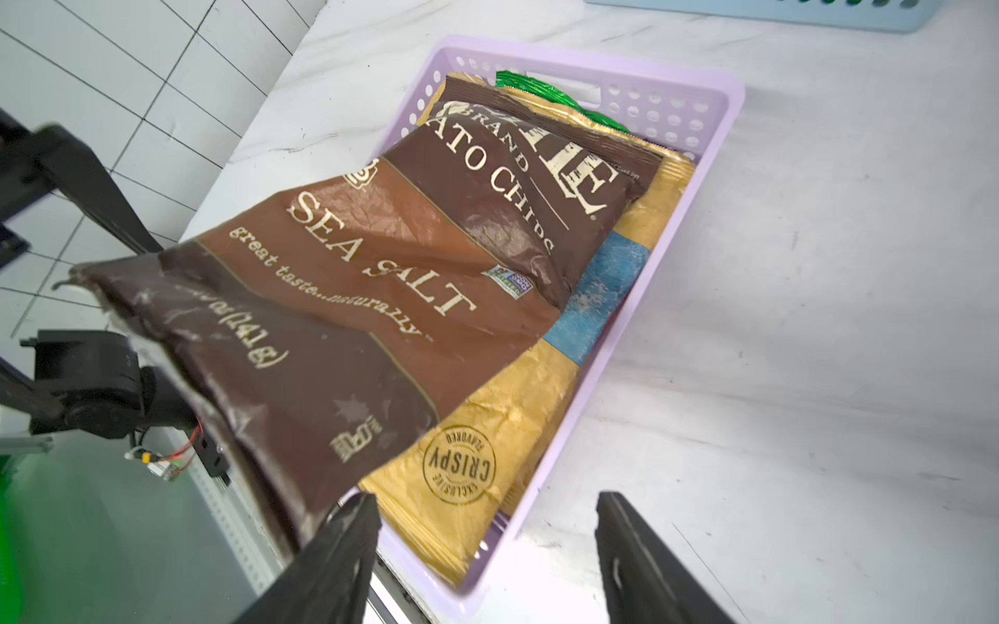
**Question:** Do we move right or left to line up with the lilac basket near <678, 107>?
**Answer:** Easy: right.

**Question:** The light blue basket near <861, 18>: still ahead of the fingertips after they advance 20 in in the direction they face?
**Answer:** No

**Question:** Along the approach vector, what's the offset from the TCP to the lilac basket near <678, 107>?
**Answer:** It's 210 mm.

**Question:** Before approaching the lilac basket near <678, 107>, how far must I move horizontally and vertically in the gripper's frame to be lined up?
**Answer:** The sideways and vertical offset from the gripper's axis to the lilac basket near <678, 107> is 129 mm to the right and 98 mm up.

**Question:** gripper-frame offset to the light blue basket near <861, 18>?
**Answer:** The gripper should go 283 mm to the right, 156 mm up and 269 mm forward.

